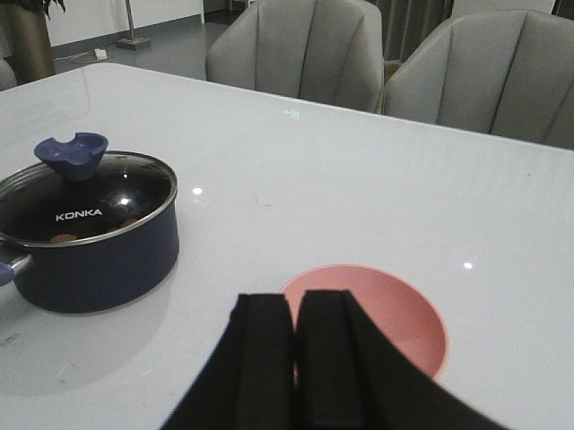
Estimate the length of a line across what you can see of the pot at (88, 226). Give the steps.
Actual size ≈ 16.4 cm
Edge pixels: (89, 133), (89, 311)
Apparent size = 311 - 133 = 178 px
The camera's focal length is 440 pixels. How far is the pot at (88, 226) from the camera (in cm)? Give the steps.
Depth = focal length · actual size / apparent size = 440 · 16.4 / 178 = 40.5 cm
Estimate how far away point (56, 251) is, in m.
0.358
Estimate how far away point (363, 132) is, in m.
0.794
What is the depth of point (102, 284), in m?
0.391
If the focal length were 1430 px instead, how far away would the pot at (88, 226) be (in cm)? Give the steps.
Depth = focal length · actual size / apparent size = 1430 · 16.4 / 178 = 131.8 cm
